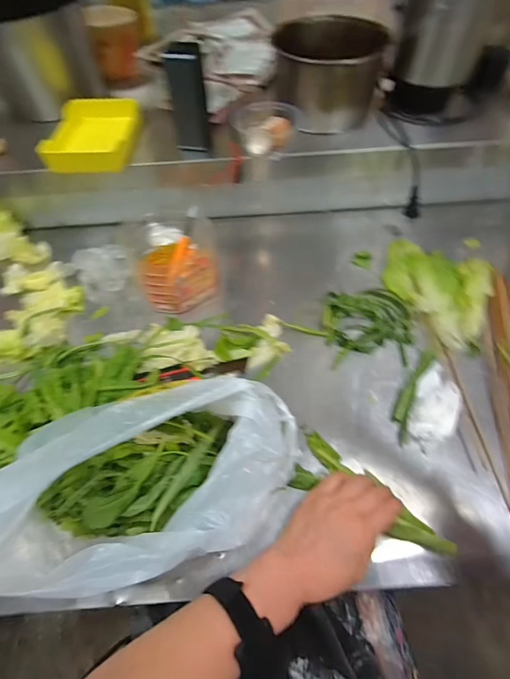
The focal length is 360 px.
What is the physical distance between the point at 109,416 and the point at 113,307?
34.5 centimetres

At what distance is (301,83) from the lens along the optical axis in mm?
585

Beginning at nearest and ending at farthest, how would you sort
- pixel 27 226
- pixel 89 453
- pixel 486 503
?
pixel 89 453 → pixel 486 503 → pixel 27 226

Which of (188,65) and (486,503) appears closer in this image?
(486,503)

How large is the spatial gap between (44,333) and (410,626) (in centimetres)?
112.1

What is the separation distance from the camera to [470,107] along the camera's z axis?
0.679 meters

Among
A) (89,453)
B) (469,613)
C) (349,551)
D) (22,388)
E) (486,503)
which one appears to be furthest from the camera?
(469,613)

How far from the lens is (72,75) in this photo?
0.671 meters

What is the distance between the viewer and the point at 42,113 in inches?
27.81

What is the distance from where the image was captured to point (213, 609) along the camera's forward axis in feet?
0.950

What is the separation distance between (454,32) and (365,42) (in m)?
0.140

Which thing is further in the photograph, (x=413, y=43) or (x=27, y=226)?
(x=27, y=226)

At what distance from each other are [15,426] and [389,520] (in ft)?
1.466

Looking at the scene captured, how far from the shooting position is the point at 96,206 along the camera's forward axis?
82.2cm

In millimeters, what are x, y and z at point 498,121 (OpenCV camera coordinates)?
(425, -380, 636)

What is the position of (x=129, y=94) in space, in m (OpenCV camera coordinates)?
(-0.298, -0.581, 0.863)

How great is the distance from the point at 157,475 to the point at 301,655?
8.80 inches

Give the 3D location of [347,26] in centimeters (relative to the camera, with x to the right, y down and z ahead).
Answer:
(15.9, -53.6, 62.5)

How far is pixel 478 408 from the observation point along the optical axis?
0.490 meters

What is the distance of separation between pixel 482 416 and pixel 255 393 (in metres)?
0.321

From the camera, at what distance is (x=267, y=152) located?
579 mm

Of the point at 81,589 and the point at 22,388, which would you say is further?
the point at 22,388

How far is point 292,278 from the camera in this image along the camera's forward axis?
3.809ft
